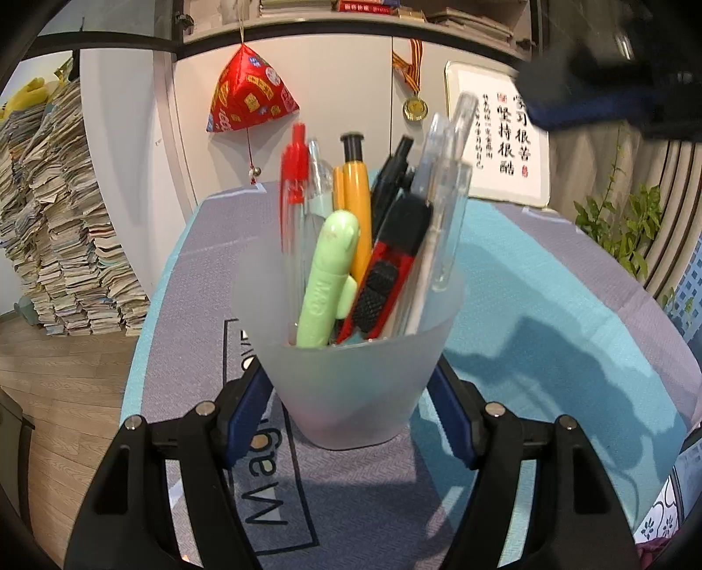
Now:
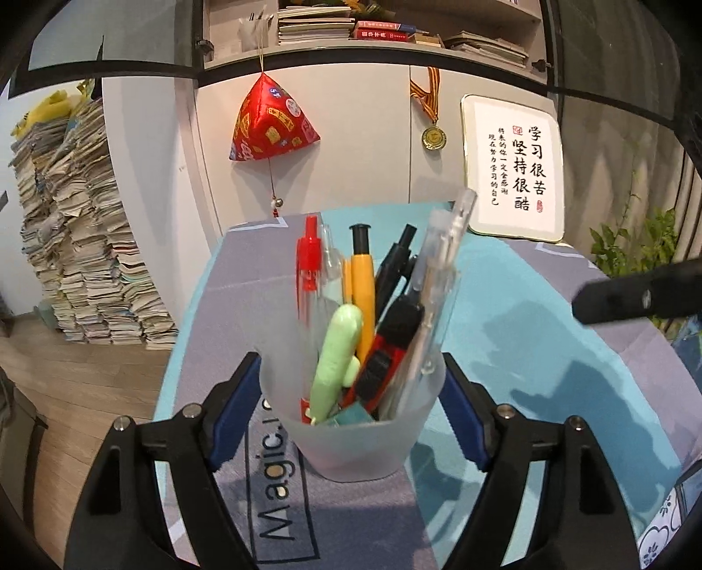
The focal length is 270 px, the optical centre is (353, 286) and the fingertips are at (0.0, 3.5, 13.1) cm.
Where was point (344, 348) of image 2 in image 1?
[338, 261]
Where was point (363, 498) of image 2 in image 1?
[364, 468]
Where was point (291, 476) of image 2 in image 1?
[277, 446]
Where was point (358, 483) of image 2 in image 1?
[356, 450]
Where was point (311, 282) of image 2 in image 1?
[297, 193]
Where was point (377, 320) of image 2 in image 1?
[375, 234]
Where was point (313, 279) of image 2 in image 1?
[299, 191]
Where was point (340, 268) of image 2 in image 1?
[330, 181]
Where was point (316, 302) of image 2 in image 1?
[303, 222]
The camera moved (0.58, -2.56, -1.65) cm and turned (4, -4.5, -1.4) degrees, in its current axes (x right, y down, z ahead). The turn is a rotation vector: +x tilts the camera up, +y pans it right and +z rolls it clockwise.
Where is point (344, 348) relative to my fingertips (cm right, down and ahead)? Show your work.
Match in image 1: (338, 261)
Lens distortion: small
Without the rotation = (338, 261) rotated by (-4, 4.5, 1.4) degrees = (360, 280)
Parallax in y = 280 - 348 = -68 px
Pixels from centre = 280 - 286 = -6 px
Depth = (focal length · move down - pixels from centre · move ahead) / parallax = (270 · (-2.56) - (-6) · (-1.65)) / (-68) = (-691.2 - 9.9) / (-68) = -701.1 / (-68) = 10.3 cm
Right of the camera = (x - centre x) · depth / focal length = (344 - 353) · 10.3 / 270 = -0.3 cm
Down from the camera = (y - centre y) · depth / focal length = (348 - 286) · 10.3 / 270 = 2.4 cm
From the fingertips = (right, down, depth) - fingertips = (-0.3, 2.4, 10.3) - (0.0, 3.5, 13.1) = (-0.3, -1.1, -2.8) cm
Would the fingertips close on that exact spot? maybe
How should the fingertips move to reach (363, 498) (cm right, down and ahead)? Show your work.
Match in image 1: (364, 468)
Lens distortion: too large to triangulate
Depth ≈ 12.2 cm
Right of the camera ≈ 0.6 cm
Down from the camera ≈ 12.5 cm
From the fingertips = (right, down, depth) - fingertips = (0.6, 12.5, 12.2) - (0.0, 3.5, 13.1) = (0.6, 9.0, -0.9) cm
Would the fingertips close on that exact spot? no
